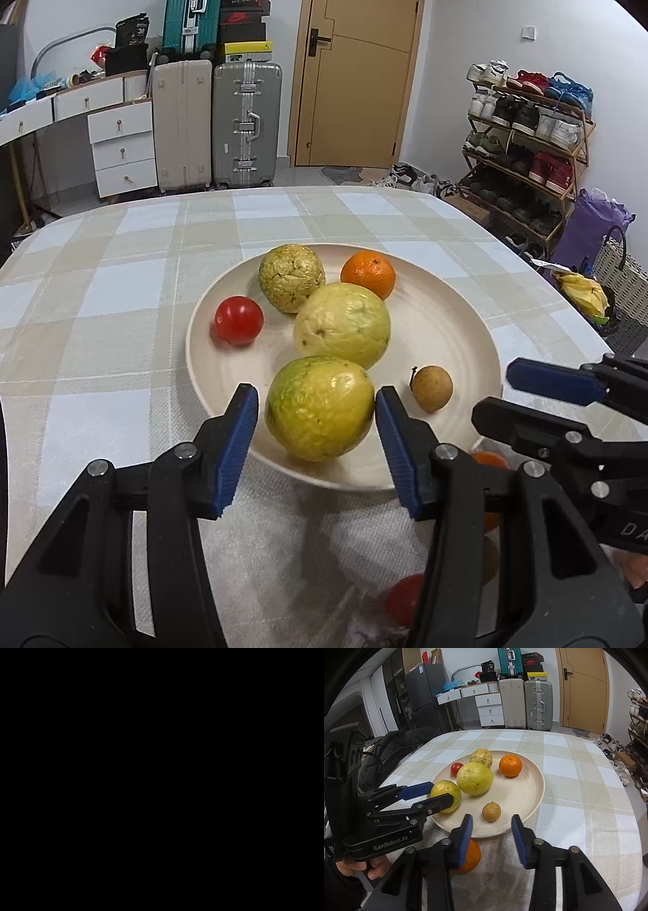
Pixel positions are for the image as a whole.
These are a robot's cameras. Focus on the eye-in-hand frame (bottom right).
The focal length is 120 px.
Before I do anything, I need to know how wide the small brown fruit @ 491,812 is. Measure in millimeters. 29mm
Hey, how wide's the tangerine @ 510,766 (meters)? 0.045m
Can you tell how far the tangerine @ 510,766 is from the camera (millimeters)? 228mm
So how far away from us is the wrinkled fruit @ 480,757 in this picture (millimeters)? 236mm
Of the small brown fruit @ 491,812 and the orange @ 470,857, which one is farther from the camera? the small brown fruit
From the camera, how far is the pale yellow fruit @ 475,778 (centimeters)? 18.5cm
